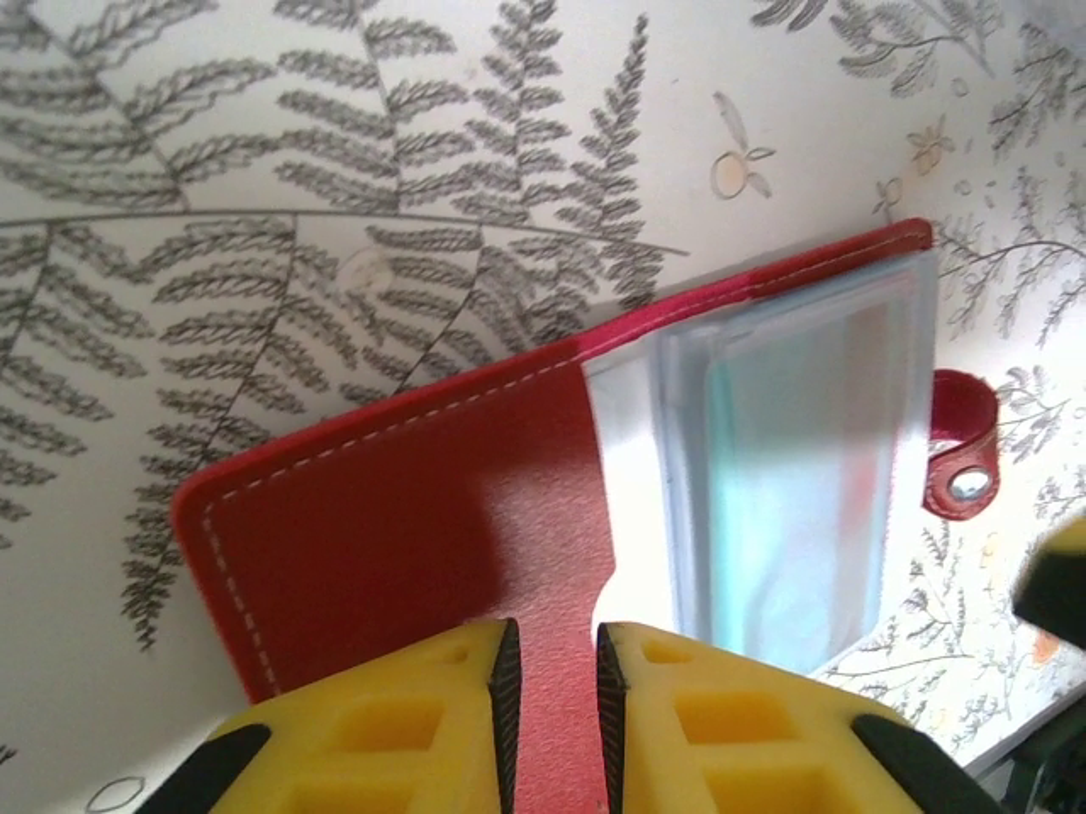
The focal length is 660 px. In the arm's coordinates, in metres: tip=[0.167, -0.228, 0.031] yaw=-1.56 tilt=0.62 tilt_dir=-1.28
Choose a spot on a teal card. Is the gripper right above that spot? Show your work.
Teal card: pixel (772, 484)
Spot straight below the gripper: (514, 608)
Offset right in the picture ≈ 0.054 m
Offset up in the picture ≈ 0.009 m
Picture right, in the arm's axes = (cos(yaw), sin(yaw)) = (cos(-1.56), sin(-1.56)) = (0.011, -1.000)
Picture up, in the arm's axes = (-sin(yaw), cos(yaw)) = (1.000, 0.011)
Move = offset right · picture right + offset up · picture up = 0.054 · (0.011, -1.000) + 0.009 · (1.000, 0.011) = (0.010, -0.054) m
New position = tip + move = (0.167, -0.228) + (0.010, -0.054) = (0.177, -0.282) m
Length of the move = √(0.010² + (-0.054)²) = 0.055 m
Lined up (within 0.02 m)? 0.055 ≥ 0.02, so no
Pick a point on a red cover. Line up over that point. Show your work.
Red cover: pixel (391, 509)
Spot straight below the gripper: (514, 608)
Offset right in the picture ≈ -0.019 m
Offset up in the picture ≈ 0.022 m
Picture right, in the arm's axes = (cos(yaw), sin(yaw)) = (cos(-1.56), sin(-1.56)) = (0.011, -1.000)
Picture up, in the arm's axes = (-sin(yaw), cos(yaw)) = (1.000, 0.011)
Move = offset right · picture right + offset up · picture up = -0.019 · (0.011, -1.000) + 0.022 · (1.000, 0.011) = (0.022, 0.019) m
New position = tip + move = (0.167, -0.228) + (0.022, 0.019) = (0.189, -0.209) m
Length of the move = √(0.022² + 0.019²) = 0.029 m
Lined up before the move (within 0.02 m)? 0.029 ≥ 0.02, so no
